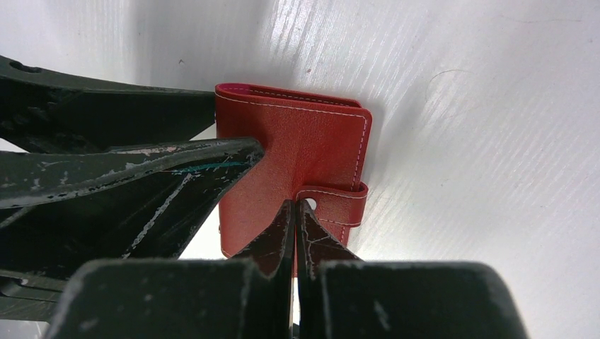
what's the real distance pixel (270, 132) to pixel (378, 175)
Roughly is fine. Tell me briefly. The Euclidean distance from pixel (270, 132) to pixel (378, 175) measures 60 millimetres.
Camera distance of pixel (127, 180)? Roughly is fine. Tell me briefly. The picture puts pixel (127, 180) at a depth of 98 millimetres.
Which sits closer to the camera, pixel (315, 131) or pixel (215, 129), in this frame? Use a full sentence. In this photo, of pixel (315, 131) and pixel (215, 129), the one closer to the camera is pixel (315, 131).
Checking: how far is pixel (378, 175) from my camera right now? Roughly is fine. Use a full sentence. From where the picture was taken, pixel (378, 175) is about 160 millimetres away.
